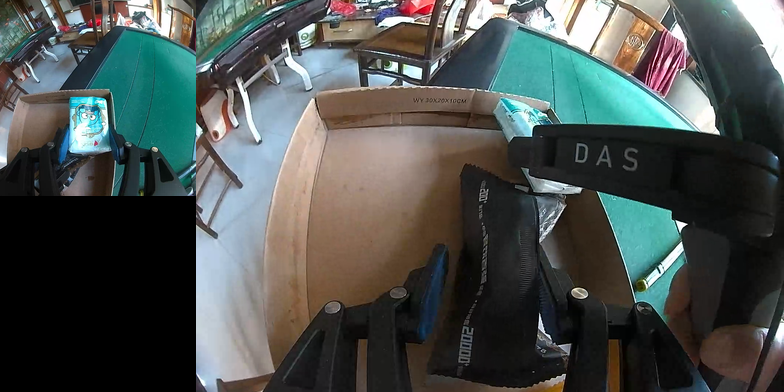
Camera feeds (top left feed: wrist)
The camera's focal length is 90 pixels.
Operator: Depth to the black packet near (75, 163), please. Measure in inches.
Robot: 4.0 inches
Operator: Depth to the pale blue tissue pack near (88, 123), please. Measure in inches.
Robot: 4.2 inches
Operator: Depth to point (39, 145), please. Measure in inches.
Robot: 5.5 inches
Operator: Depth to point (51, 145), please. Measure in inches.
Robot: 2.7 inches
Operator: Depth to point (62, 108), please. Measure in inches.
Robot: 6.8 inches
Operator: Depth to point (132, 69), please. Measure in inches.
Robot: 8.4 inches
